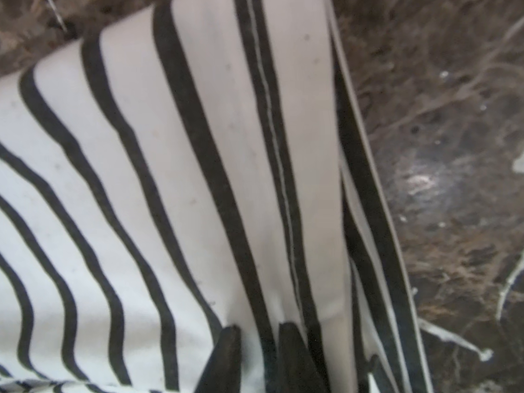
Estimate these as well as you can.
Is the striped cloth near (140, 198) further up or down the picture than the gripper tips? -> Up.
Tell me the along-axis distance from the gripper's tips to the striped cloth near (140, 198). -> 0.9 centimetres.
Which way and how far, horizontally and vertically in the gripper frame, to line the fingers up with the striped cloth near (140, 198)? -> Left: 3.2 centimetres; up: 4.3 centimetres.
